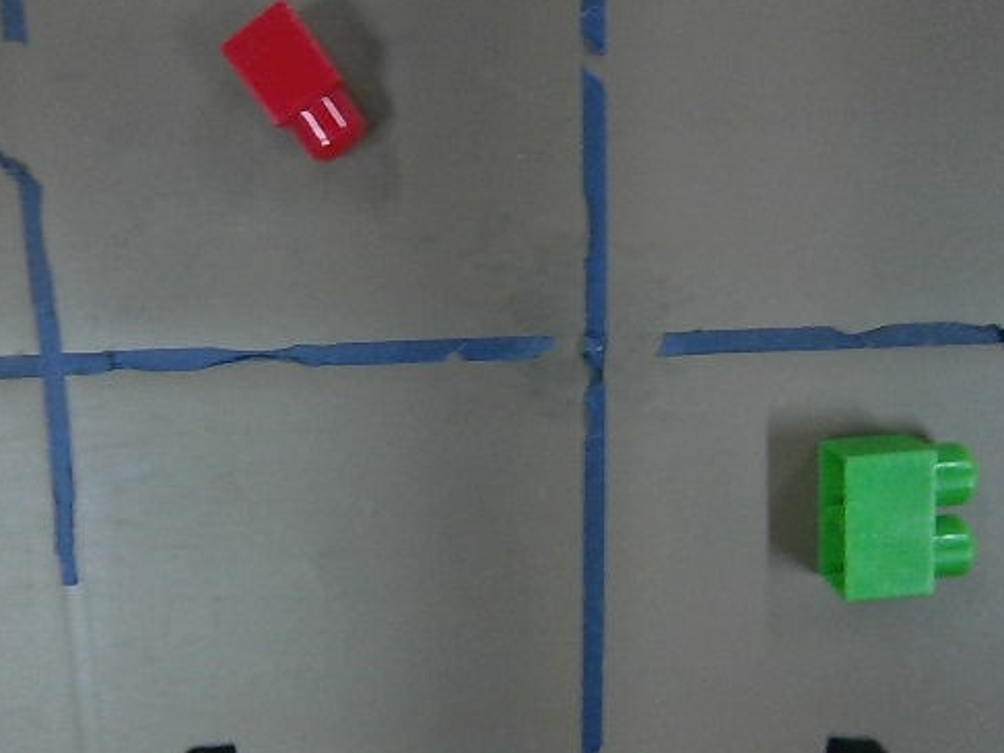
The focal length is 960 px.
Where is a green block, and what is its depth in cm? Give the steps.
Pixel: (885, 485)
Edges: (897, 436), (897, 597)
Apparent span = 597 - 436 = 161 px
Physical span ≈ 6.7 cm
Depth = focal length × physical span / apparent span = 960 × 6.7 / 161 = 40.0 cm
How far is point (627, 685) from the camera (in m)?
0.446
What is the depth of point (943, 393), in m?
0.415
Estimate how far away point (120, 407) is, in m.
0.425
